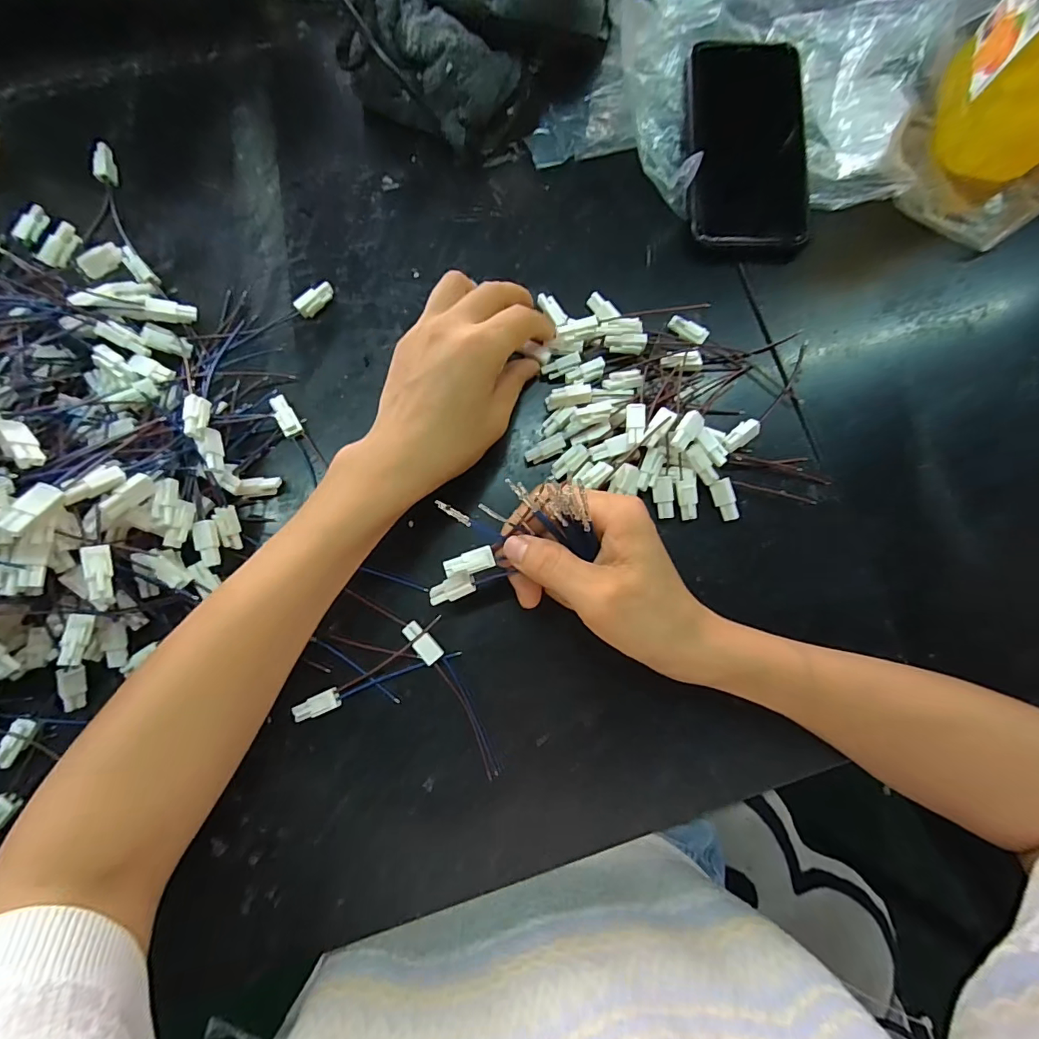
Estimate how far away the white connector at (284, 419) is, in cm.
29.4
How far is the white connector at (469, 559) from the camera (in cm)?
24.3
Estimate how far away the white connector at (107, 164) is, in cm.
32.1
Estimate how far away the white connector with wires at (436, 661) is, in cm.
27.0
